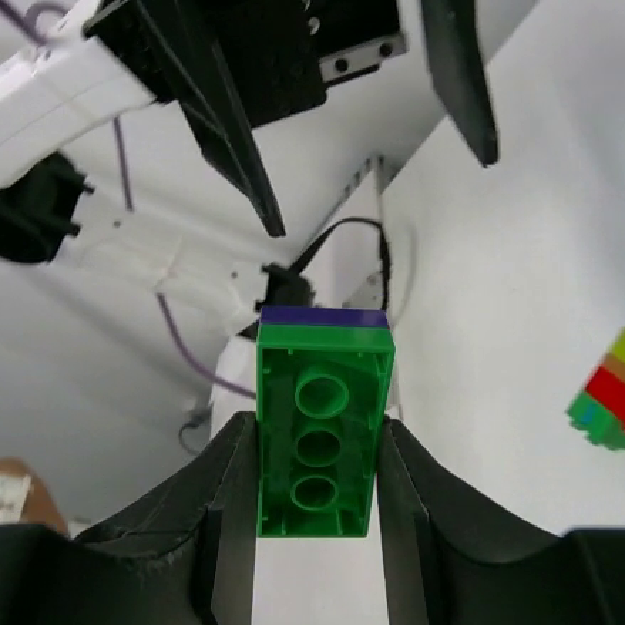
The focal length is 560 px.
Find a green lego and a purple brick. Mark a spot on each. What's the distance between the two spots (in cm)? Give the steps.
Green lego: at (323, 376), depth ≈ 12.8 cm
Purple brick: at (272, 313), depth ≈ 13.8 cm
Difference in the image plane ≈ 2.0 cm
Depth difference = 13.8 - 12.8 = 1.0 cm
Distance = √(difference in the image plane² + depth difference²) = √(2.0² + 1.0²) = 2.2 cm
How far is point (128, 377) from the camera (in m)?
1.333
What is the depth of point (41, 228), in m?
0.459
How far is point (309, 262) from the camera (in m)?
0.946
